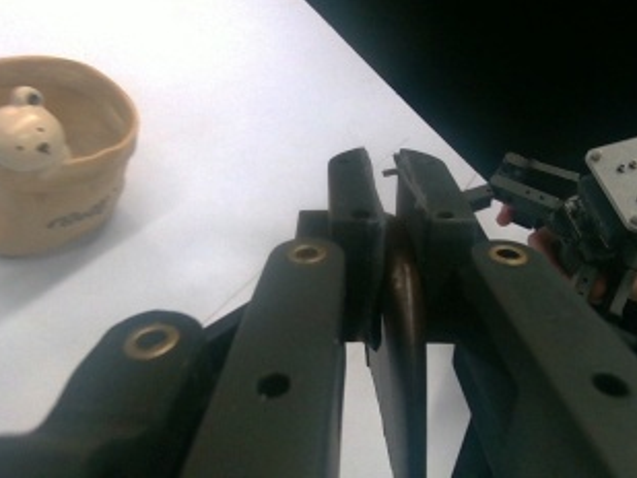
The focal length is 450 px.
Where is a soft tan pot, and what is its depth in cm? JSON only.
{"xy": [23, 211], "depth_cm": 21.1}
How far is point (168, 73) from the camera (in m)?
0.374
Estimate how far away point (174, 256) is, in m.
0.291
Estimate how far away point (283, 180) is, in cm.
38.2
